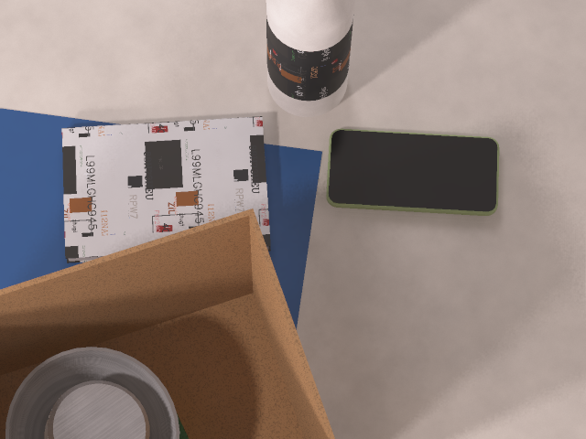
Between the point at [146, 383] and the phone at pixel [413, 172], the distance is 1.1 feet.
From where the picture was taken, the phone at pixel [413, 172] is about 5.4 feet away.
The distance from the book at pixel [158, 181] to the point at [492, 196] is 1.0 feet.
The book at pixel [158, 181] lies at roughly 5.3 feet from the camera.
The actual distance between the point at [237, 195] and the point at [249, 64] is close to 0.5 feet.
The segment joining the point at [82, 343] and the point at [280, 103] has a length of 1.0 feet.
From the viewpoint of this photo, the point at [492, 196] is 5.4 feet away.
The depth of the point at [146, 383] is 4.9 feet.
